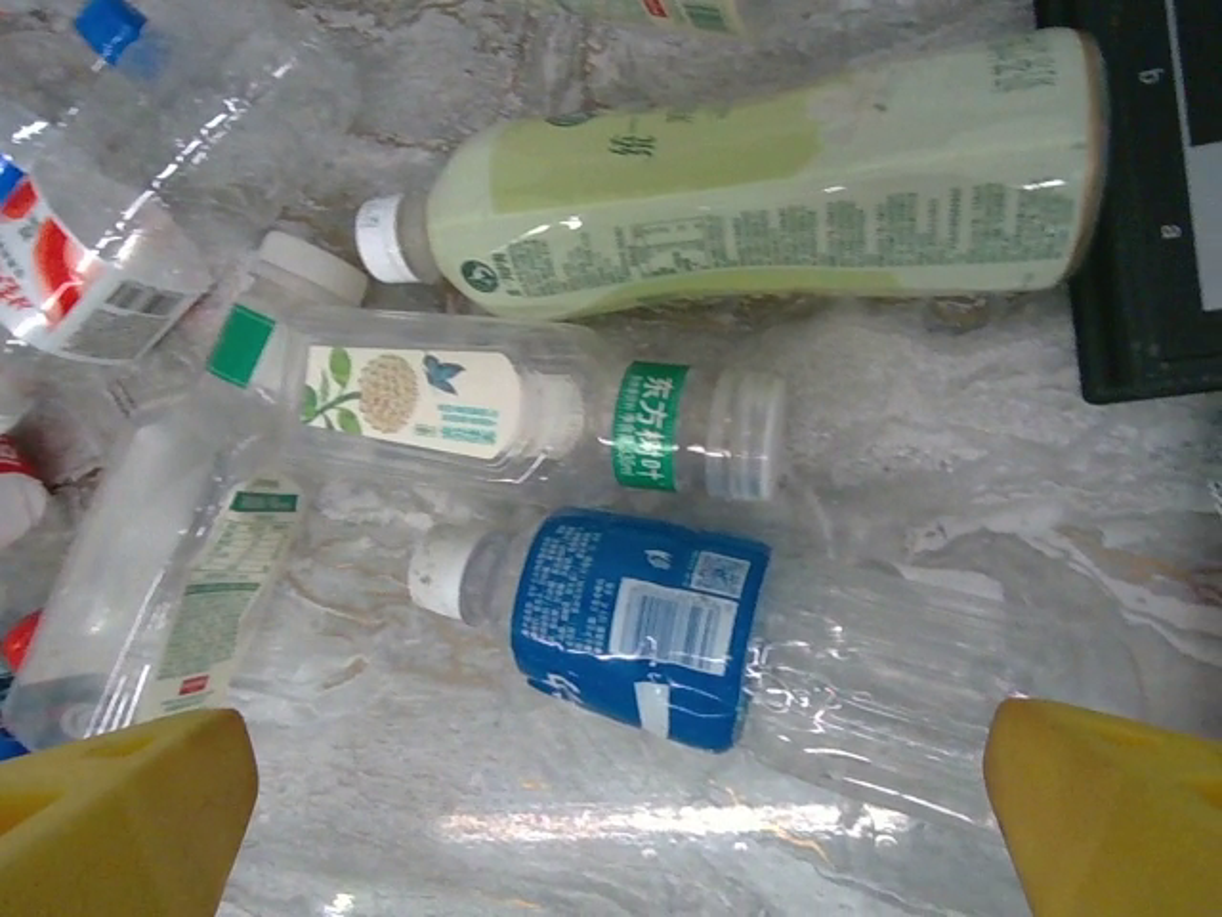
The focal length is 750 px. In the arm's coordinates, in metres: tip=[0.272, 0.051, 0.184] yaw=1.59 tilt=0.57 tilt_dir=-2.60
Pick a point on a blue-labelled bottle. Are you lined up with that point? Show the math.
Blue-labelled bottle: pixel (640, 621)
Where the gripper would land: (748, 606)
Gap right in the picture: about -0.029 m
Gap up in the picture: about -0.004 m
Picture right, in the arm's axes = (cos(yaw), sin(yaw)) = (cos(1.59), sin(1.59)) = (-0.019, 1.000)
Picture up, in the arm's axes = (-sin(yaw), cos(yaw)) = (-1.000, -0.019)
Move = gap right * picture right + gap up * picture up = -0.029 * (-0.019, 1.000) + (-0.004) * (-1.000, -0.019) = (0.005, -0.029) m
Target = tip + move = (0.272, 0.051) + (0.005, -0.029) = (0.277, 0.022) m
Length of the move = sqrt(0.005^2 + (-0.029)^2) = 0.029 m
Lined up (within 0.02 m)? 0.029 >= 0.02, so no
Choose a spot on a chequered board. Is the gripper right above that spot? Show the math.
Chequered board: pixel (1146, 191)
Where the gripper would land: (748, 606)
Gap right in the picture: about 0.102 m
Gap up in the picture: about 0.104 m
Picture right, in the arm's axes = (cos(yaw), sin(yaw)) = (cos(1.59), sin(1.59)) = (-0.019, 1.000)
Picture up, in the arm's axes = (-sin(yaw), cos(yaw)) = (-1.000, -0.019)
Move = gap right * picture right + gap up * picture up = 0.102 * (-0.019, 1.000) + 0.104 * (-1.000, -0.019) = (-0.106, 0.100) m
Target = tip + move = (0.272, 0.051) + (-0.106, 0.100) = (0.166, 0.151) m
Length of the move = sqrt((-0.106)^2 + 0.100^2) = 0.146 m
Lined up (within 0.02 m)? 0.146 >= 0.02, so no
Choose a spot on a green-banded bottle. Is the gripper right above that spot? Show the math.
Green-banded bottle: pixel (497, 411)
Where the gripper would land: (748, 606)
Gap right in the picture: about -0.072 m
Gap up in the picture: about 0.056 m
Picture right, in the arm's axes = (cos(yaw), sin(yaw)) = (cos(1.59), sin(1.59)) = (-0.019, 1.000)
Picture up, in the arm's axes = (-sin(yaw), cos(yaw)) = (-1.000, -0.019)
Move = gap right * picture right + gap up * picture up = -0.072 * (-0.019, 1.000) + 0.056 * (-1.000, -0.019) = (-0.055, -0.073) m
Target = tip + move = (0.272, 0.051) + (-0.055, -0.073) = (0.217, -0.022) m
Length of the move = sqrt((-0.055)^2 + (-0.073)^2) = 0.091 m
Lined up (within 0.02 m)? 0.091 >= 0.02, so no
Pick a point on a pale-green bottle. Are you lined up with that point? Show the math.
Pale-green bottle: pixel (764, 184)
Where the gripper would land: (748, 606)
Gap right in the picture: about 0.009 m
Gap up in the picture: about 0.112 m
Picture right, in the arm's axes = (cos(yaw), sin(yaw)) = (cos(1.59), sin(1.59)) = (-0.019, 1.000)
Picture up, in the arm's axes = (-sin(yaw), cos(yaw)) = (-1.000, -0.019)
Move = gap right * picture right + gap up * picture up = 0.009 * (-0.019, 1.000) + 0.112 * (-1.000, -0.019) = (-0.112, 0.007) m
Target = tip + move = (0.272, 0.051) + (-0.112, 0.007) = (0.160, 0.058) m
Length of the move = sqrt((-0.112)^2 + 0.007^2) = 0.112 m
Lined up (within 0.02 m)? 0.112 >= 0.02, so no
